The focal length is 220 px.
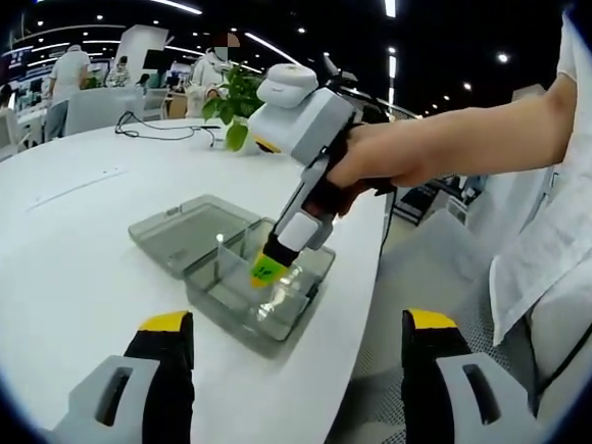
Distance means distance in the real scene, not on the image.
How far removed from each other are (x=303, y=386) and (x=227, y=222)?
0.245 m

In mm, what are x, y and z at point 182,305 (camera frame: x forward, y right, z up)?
(198, -123, -91)

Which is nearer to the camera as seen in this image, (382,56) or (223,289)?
(223,289)

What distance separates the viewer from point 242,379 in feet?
0.506

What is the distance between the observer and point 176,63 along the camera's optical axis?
11.182 feet

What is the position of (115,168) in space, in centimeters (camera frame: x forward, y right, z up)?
(37.8, -44.2, 12.9)

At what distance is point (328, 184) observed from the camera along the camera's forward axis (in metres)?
0.152

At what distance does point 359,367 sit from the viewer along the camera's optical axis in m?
0.206

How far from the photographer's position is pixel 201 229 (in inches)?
11.12

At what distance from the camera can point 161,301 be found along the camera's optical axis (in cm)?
19.1

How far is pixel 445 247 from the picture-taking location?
272 millimetres

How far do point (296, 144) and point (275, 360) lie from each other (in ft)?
0.647

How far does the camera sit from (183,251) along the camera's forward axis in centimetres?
23.1

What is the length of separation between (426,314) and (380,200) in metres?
0.700

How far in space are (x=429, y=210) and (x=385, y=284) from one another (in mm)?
3065

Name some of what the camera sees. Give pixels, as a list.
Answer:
- box [220,302]

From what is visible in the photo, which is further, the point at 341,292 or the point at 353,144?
the point at 341,292

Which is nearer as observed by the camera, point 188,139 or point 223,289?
point 223,289
